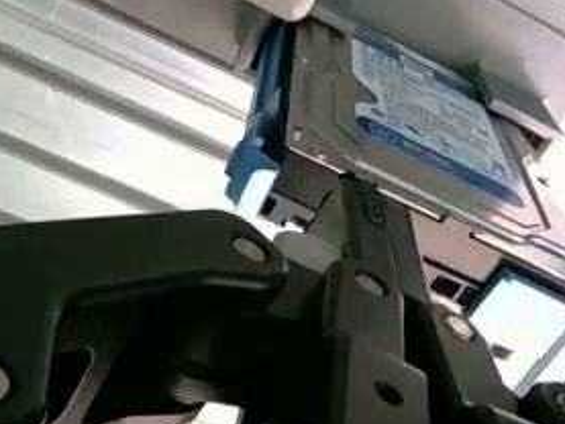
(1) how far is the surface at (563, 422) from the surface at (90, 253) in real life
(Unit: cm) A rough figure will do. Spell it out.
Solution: seven centimetres
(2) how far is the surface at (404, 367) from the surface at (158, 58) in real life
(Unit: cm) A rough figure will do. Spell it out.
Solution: twenty-seven centimetres
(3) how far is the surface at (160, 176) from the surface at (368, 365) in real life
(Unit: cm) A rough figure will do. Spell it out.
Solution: twenty-nine centimetres
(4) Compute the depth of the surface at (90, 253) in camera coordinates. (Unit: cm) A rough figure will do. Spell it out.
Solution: ten centimetres
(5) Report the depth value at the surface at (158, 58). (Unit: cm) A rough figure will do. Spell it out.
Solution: thirty-five centimetres
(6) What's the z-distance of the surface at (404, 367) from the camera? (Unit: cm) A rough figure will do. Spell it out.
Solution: ten centimetres
